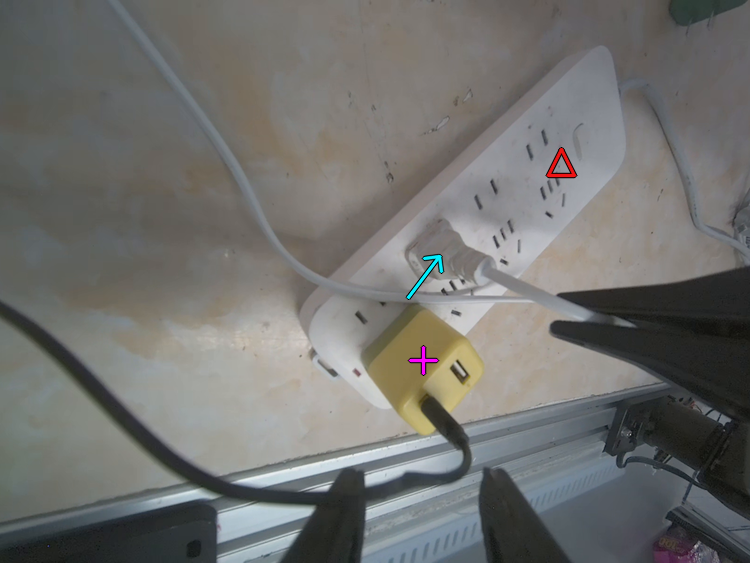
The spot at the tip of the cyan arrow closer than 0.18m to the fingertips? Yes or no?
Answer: yes
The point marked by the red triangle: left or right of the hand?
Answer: right
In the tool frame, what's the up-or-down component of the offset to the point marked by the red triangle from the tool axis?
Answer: 0.067m up
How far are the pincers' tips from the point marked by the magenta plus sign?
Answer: 0.048m
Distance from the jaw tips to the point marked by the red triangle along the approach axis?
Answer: 0.137m
